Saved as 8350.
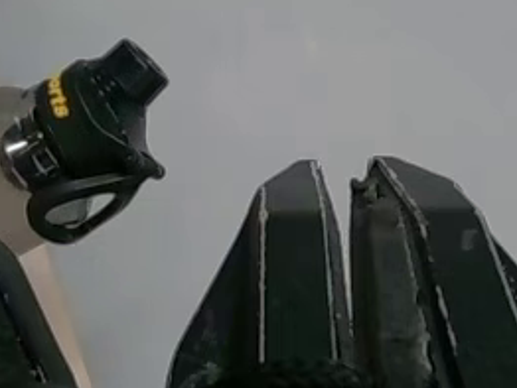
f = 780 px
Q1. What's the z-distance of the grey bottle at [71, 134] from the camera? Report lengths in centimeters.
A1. 38.9 centimetres

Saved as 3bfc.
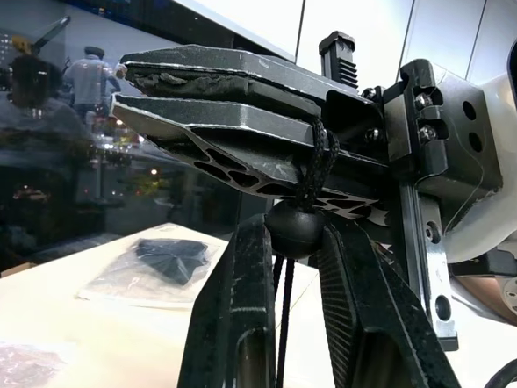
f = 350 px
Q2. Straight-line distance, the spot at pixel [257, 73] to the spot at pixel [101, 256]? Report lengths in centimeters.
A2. 59.9 centimetres

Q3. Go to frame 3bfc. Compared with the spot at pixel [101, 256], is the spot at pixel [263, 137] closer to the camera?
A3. yep

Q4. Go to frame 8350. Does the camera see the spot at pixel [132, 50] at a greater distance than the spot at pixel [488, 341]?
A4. yep

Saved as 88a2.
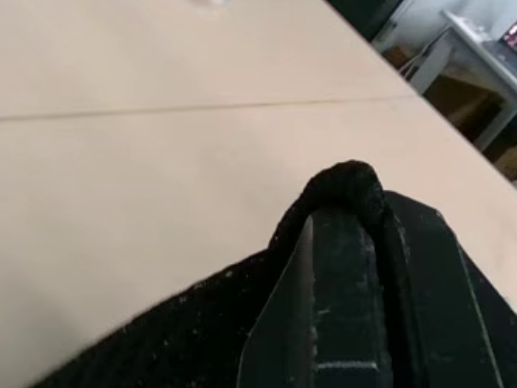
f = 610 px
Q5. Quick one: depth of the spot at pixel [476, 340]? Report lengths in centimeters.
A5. 6.2 centimetres

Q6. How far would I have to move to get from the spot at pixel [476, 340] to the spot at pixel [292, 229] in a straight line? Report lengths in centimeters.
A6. 3.9 centimetres

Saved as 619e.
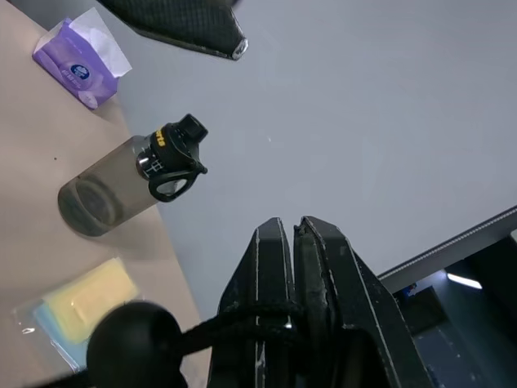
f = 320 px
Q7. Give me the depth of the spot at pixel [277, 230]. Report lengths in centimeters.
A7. 8.4 centimetres

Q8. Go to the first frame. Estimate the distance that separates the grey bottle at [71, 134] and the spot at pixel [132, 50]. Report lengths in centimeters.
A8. 5.8 centimetres

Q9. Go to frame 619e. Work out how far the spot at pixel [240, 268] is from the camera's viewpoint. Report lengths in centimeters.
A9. 7.4 centimetres

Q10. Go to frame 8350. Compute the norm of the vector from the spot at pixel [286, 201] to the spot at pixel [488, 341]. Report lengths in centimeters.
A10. 2.5 centimetres

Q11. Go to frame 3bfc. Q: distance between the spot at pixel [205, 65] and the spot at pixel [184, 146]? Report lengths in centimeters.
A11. 2.0 centimetres

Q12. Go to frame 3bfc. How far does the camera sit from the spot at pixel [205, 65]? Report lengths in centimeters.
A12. 8.3 centimetres

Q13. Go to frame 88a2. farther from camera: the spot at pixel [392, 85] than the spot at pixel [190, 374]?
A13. yep

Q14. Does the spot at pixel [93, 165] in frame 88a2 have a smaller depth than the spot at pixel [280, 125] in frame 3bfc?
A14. nope

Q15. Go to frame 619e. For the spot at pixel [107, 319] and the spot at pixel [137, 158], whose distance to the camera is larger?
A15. the spot at pixel [137, 158]

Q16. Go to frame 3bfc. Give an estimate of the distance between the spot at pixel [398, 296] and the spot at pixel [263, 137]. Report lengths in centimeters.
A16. 4.6 centimetres

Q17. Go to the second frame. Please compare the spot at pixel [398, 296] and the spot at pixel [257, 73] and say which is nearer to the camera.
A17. the spot at pixel [398, 296]

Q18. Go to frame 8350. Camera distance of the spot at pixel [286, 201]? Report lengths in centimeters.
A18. 8.1 centimetres

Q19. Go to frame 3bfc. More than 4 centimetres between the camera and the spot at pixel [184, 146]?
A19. yep

